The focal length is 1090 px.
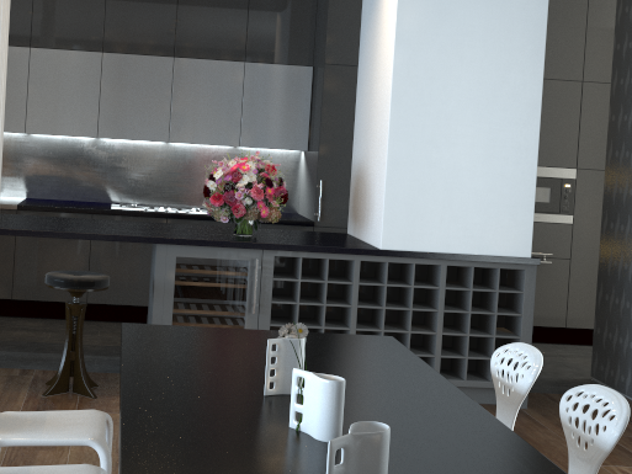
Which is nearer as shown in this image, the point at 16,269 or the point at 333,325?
the point at 333,325

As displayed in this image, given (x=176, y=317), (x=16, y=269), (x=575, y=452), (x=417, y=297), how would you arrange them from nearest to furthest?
(x=575, y=452), (x=176, y=317), (x=417, y=297), (x=16, y=269)

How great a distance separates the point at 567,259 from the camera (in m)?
9.34

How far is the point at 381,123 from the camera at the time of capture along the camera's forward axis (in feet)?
22.4

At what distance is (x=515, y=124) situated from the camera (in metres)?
6.77

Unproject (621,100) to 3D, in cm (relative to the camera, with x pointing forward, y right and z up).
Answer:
(775, 210, 95)

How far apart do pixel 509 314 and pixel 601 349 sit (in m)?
1.32

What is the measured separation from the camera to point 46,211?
27.9ft

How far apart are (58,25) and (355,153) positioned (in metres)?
2.95

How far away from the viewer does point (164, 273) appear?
6535 millimetres

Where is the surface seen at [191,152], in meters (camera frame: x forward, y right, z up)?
(9.47, -1.08, 0.74)

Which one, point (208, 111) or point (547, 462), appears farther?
point (208, 111)

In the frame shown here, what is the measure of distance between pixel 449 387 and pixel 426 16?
3206 mm

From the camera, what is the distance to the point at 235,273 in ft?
21.7

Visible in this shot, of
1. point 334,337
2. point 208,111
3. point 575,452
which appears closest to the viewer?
point 575,452

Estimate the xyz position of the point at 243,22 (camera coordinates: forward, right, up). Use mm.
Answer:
(9069, -606, 1799)

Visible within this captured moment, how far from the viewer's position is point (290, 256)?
6.66 meters

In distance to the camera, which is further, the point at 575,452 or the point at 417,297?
the point at 417,297

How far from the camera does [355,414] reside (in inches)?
138

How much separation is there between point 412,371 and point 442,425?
0.77 m

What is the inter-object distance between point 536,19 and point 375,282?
6.17 feet

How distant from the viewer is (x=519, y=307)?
23.0 ft

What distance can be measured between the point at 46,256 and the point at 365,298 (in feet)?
9.45
